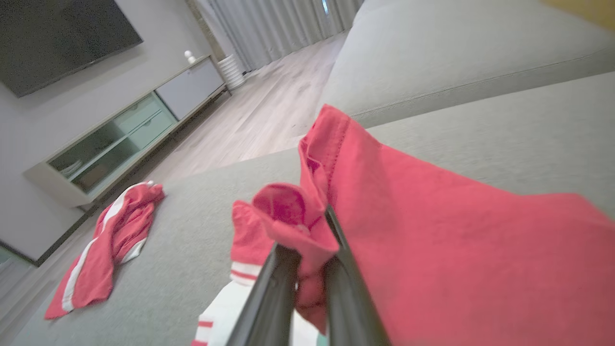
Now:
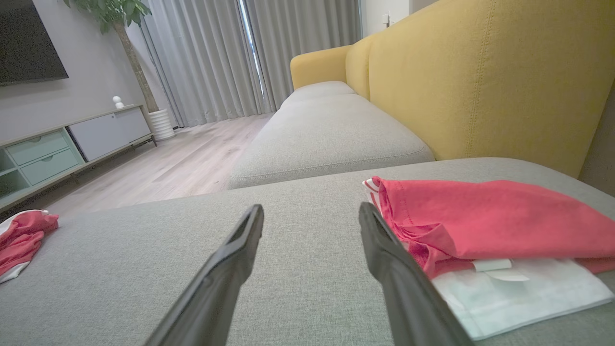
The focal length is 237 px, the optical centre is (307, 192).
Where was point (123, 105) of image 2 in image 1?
[194, 58]
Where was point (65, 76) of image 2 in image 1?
[140, 40]
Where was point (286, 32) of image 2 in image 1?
out of view
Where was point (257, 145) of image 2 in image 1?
[342, 76]
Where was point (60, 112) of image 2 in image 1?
[145, 77]
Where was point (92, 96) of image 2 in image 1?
[167, 55]
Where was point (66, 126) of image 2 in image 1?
[154, 90]
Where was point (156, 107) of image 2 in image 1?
[223, 55]
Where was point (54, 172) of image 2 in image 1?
[155, 134]
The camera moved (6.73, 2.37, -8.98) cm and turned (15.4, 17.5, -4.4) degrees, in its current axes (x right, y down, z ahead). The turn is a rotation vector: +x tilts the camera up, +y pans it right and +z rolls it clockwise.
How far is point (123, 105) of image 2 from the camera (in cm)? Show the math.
In image 1: (194, 58)
Lens distortion: small
Corrected for the turn = (194, 58) rotated by (-15.4, -17.5, 4.4) degrees = (119, 104)
Shift in x = 119 − 123 = -4 px, too small to triangulate
Depth ≈ 265.8 cm
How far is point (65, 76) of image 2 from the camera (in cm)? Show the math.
In image 1: (140, 40)
Lens distortion: too large to triangulate
Depth ≈ 207.4 cm
